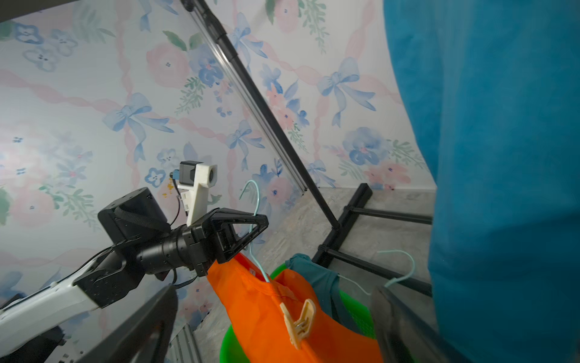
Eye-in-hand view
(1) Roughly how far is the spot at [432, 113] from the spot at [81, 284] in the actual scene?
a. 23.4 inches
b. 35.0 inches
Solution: a
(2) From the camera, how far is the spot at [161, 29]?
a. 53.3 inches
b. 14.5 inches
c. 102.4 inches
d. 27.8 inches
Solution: d
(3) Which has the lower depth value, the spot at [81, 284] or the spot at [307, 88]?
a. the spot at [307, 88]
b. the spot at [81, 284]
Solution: b
